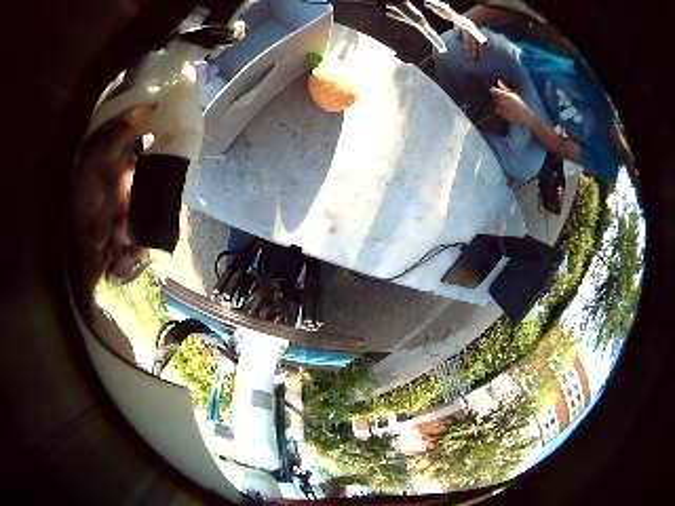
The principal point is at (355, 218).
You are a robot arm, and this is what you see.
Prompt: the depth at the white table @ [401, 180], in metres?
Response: 0.387 metres.

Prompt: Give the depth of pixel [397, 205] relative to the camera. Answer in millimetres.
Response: 418 millimetres.

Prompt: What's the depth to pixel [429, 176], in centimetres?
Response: 39.5 centimetres.

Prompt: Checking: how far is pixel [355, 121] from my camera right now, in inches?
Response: 12.1 inches.

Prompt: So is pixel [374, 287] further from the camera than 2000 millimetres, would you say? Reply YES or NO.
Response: NO.

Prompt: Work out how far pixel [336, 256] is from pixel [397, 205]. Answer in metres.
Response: 0.227 metres.

